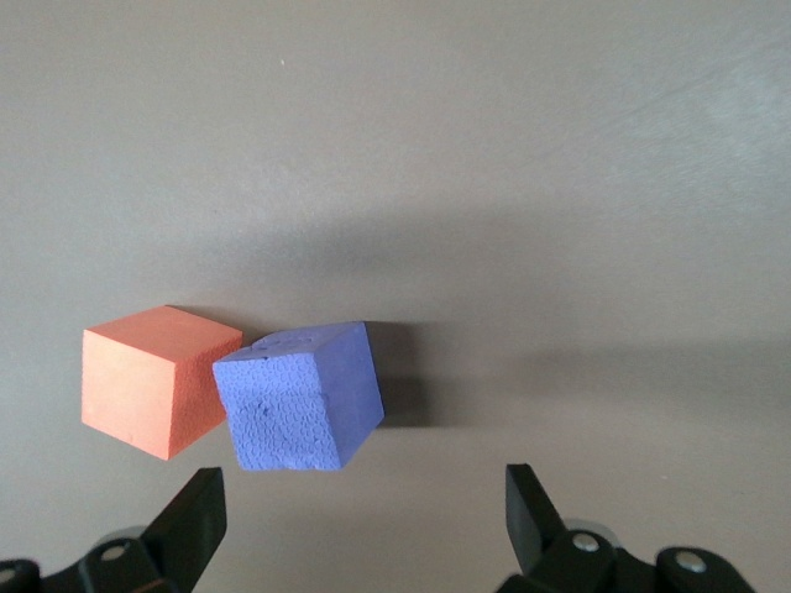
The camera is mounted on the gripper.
With the least rotation, the arm should get the orange cube at pixel (150, 389) off the edge of the image. Should the camera yaw right or left? -> right
If you rotated the image a half turn, which side of the purple block at pixel (300, 398) would the orange cube at pixel (150, 389) be on, left or right? -> right
